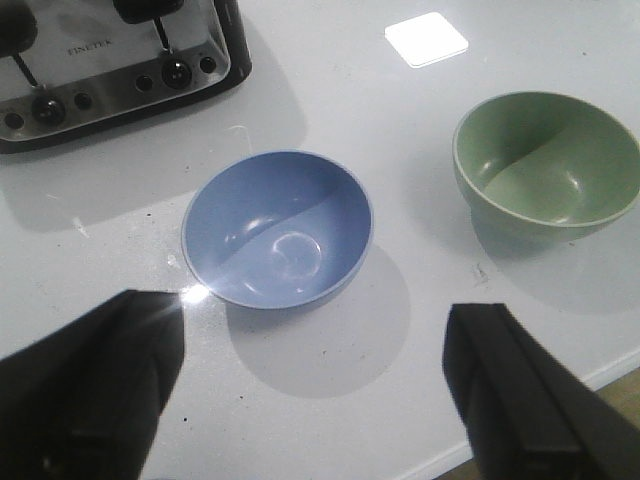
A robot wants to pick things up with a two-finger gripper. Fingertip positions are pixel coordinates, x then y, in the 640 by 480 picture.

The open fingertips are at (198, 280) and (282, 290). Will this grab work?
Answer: No

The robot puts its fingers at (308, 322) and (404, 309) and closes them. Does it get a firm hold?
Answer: No

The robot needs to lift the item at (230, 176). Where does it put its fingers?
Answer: [[285, 257], [390, 259]]

